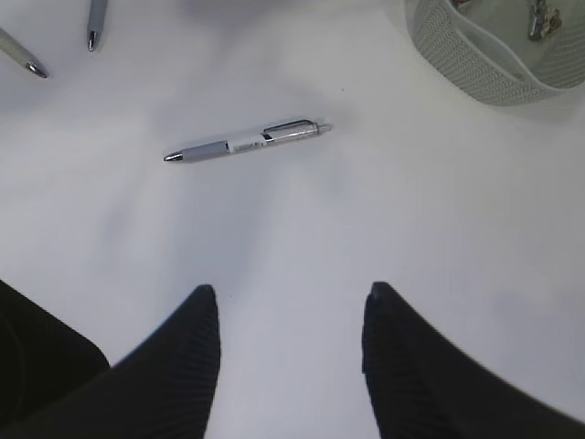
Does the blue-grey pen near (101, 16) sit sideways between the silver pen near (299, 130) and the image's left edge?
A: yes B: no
A: yes

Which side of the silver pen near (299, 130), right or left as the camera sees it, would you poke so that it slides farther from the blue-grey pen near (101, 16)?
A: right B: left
B: left

